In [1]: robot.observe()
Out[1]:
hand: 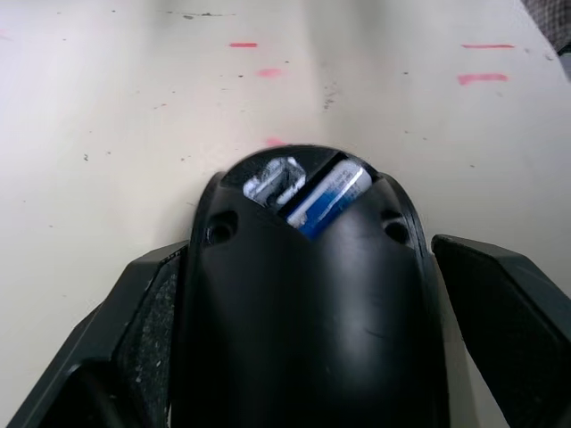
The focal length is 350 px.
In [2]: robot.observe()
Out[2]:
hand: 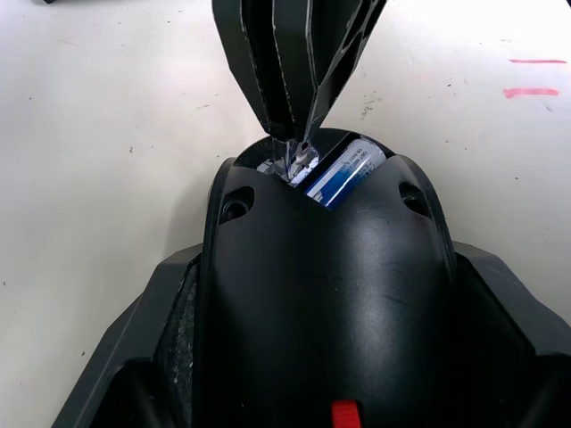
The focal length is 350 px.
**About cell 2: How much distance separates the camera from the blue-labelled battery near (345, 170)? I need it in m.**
0.092

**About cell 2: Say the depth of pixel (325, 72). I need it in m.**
0.067

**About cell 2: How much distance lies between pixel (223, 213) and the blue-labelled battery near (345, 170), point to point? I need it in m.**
0.034

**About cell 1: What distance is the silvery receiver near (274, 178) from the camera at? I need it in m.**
0.095

